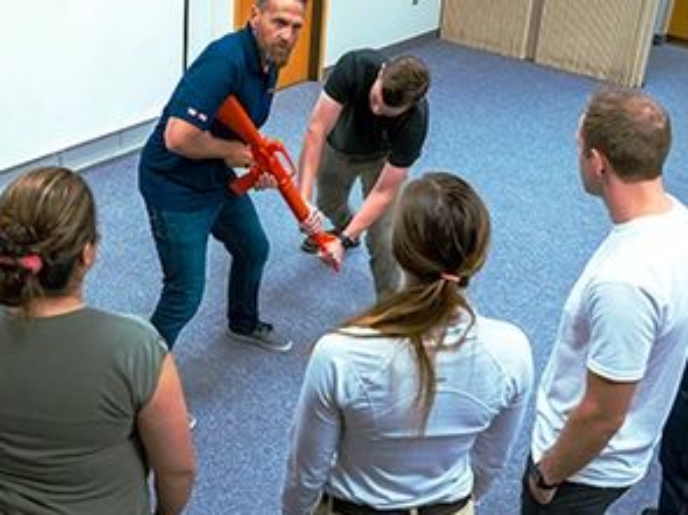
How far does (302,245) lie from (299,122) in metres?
1.44

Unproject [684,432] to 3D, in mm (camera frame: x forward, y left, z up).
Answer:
(2211, -737, -382)

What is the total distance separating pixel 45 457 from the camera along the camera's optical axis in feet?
4.55

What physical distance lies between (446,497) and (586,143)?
0.65 meters

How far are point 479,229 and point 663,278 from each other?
0.39m

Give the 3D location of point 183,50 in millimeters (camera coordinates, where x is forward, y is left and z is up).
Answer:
(4762, 803, 1036)

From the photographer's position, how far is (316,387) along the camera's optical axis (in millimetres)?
1494

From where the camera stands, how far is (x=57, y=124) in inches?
166

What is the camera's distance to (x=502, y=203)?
462 centimetres

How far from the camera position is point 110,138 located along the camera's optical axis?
4645 millimetres

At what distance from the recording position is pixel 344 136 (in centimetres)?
335

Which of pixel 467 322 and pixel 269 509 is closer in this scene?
pixel 467 322

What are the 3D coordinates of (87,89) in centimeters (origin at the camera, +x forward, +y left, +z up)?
(430, 117, 77)

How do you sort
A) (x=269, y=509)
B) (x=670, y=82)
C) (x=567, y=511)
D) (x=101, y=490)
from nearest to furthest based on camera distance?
(x=101, y=490), (x=567, y=511), (x=269, y=509), (x=670, y=82)

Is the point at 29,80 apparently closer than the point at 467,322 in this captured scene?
No

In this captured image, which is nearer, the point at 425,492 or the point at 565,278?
the point at 425,492

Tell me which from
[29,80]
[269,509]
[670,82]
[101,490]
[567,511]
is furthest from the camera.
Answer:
[670,82]

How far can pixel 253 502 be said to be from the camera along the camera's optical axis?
2692 mm

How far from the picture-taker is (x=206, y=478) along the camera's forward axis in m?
2.76

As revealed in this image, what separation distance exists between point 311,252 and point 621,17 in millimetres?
3235

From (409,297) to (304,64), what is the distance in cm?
467

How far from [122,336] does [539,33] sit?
18.9 feet

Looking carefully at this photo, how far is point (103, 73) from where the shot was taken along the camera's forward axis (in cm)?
435
